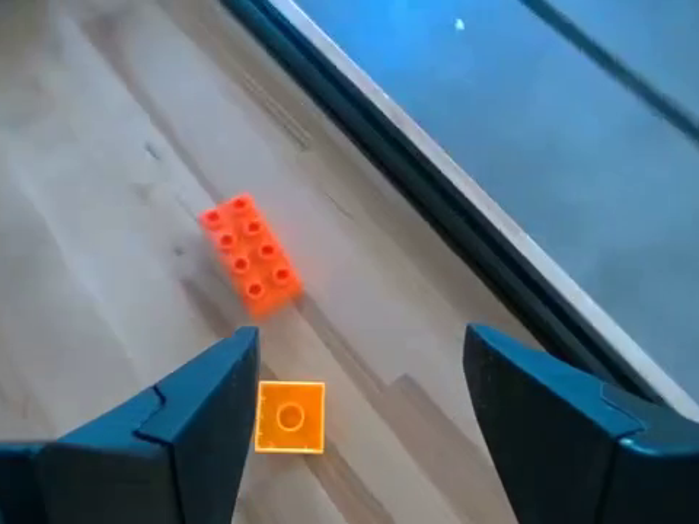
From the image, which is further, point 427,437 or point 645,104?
point 645,104

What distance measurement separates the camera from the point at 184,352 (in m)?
0.248

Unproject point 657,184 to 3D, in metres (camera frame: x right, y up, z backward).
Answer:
(0.786, 0.199, -1.244)

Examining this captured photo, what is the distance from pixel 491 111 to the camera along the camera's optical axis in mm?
1283

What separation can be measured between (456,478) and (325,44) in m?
0.282

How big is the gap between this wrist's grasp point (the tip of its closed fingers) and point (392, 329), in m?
0.157

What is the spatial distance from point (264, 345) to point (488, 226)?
147mm

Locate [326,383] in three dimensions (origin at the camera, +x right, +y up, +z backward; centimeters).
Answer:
(-1.2, -6.4, -25.0)

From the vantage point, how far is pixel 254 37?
335 millimetres

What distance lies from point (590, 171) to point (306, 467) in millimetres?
1239

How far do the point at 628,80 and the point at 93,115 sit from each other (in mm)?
1495

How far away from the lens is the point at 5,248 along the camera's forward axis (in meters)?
0.259

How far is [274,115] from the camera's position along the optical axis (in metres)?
0.310

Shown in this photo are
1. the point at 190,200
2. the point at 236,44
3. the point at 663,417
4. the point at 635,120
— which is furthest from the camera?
the point at 635,120

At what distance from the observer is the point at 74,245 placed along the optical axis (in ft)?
0.865

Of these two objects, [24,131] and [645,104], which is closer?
[24,131]

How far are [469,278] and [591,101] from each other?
1.273 meters

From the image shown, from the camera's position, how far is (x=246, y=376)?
90 millimetres

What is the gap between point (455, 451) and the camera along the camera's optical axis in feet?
0.802

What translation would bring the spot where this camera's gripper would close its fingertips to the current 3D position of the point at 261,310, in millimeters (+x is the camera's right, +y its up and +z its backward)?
(-52, -8, -142)

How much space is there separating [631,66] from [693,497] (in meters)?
1.658

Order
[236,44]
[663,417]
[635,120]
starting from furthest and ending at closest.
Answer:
1. [635,120]
2. [236,44]
3. [663,417]

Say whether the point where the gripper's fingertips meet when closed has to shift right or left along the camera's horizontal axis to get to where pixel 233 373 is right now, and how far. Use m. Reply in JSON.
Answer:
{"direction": "left", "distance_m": 0.024}

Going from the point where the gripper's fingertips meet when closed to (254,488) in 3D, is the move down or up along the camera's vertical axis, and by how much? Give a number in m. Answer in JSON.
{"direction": "down", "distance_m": 0.092}

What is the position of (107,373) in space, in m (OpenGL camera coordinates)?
(-0.127, -0.059, -0.240)

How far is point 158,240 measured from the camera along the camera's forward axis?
0.270m

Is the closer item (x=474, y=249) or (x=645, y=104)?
(x=474, y=249)
